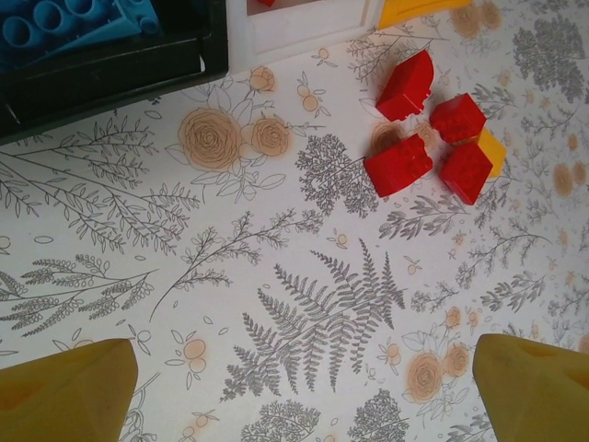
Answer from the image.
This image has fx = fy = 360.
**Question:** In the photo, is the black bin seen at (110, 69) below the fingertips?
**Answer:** No.

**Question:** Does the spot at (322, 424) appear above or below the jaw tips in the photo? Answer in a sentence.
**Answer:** In the photo, the spot at (322, 424) is below the jaw tips.

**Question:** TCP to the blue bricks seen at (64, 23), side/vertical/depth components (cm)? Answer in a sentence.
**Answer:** Shift 11.0 cm left, 8.3 cm up and 11.7 cm forward.

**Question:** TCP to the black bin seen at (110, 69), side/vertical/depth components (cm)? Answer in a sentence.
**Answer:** Shift 8.9 cm left, 6.3 cm up and 11.0 cm forward.

